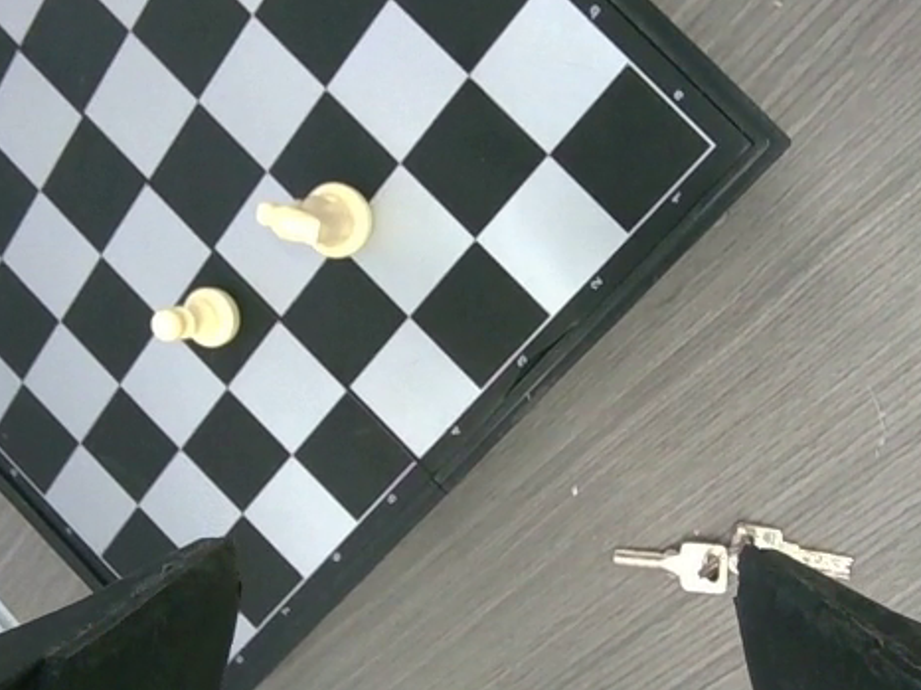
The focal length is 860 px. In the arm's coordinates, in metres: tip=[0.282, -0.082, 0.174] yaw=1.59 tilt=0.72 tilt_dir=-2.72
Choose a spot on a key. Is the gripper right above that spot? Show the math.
Key: at (694, 560)
Going straight down, the gripper lands at: (637, 406)
Error right in the image: about 0.023 m
Error up in the image: about -0.053 m
Image right, in the arm's axes = (cos(yaw), sin(yaw)) = (cos(1.59), sin(1.59)) = (-0.019, 1.000)
Image up, in the arm's axes = (-sin(yaw), cos(yaw)) = (-1.000, -0.019)
Move = error right * image right + error up * image up = 0.023 * (-0.019, 1.000) + (-0.053) * (-1.000, -0.019) = (0.053, 0.024) m
New position = tip + move = (0.282, -0.082) + (0.053, 0.024) = (0.335, -0.058) m
Distance to move = sqrt(0.053^2 + 0.024^2) = 0.058 m
Lined up (within 0.02 m)? 0.058 >= 0.02, so no
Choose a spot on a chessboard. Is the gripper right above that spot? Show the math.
Chessboard: at (42, 129)
Going straight down, the gripper lands at: (637, 406)
Error right in the image: about -0.223 m
Error up in the image: about 0.097 m
Image right, in the arm's axes = (cos(yaw), sin(yaw)) = (cos(1.59), sin(1.59)) = (-0.019, 1.000)
Image up, in the arm's axes = (-sin(yaw), cos(yaw)) = (-1.000, -0.019)
Move = error right * image right + error up * image up = -0.223 * (-0.019, 1.000) + 0.097 * (-1.000, -0.019) = (-0.093, -0.225) m
New position = tip + move = (0.282, -0.082) + (-0.093, -0.225) = (0.189, -0.307) m
Distance to move = sqrt((-0.093)^2 + (-0.225)^2) = 0.243 m
Lined up (within 0.02 m)? 0.243 >= 0.02, so no
